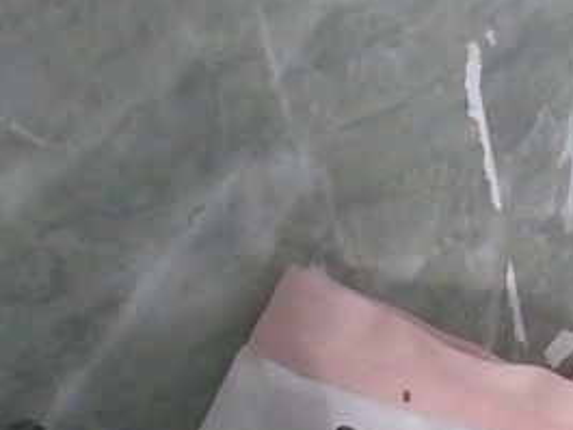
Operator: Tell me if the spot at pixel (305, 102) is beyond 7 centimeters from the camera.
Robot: Yes.
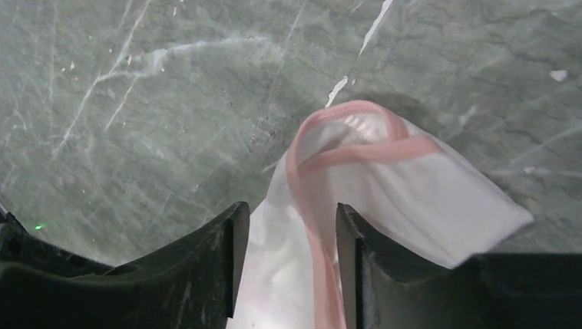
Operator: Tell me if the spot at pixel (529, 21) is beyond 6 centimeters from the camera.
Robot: Yes.
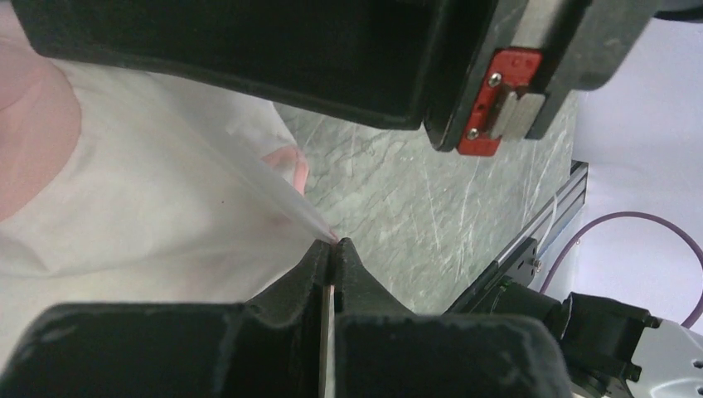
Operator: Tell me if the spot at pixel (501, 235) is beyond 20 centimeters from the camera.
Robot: Yes.
